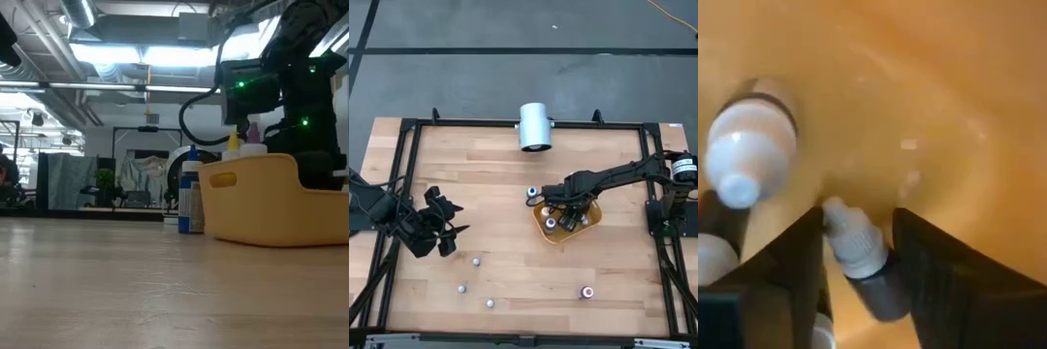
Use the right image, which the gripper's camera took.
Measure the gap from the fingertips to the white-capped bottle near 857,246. 17 millimeters
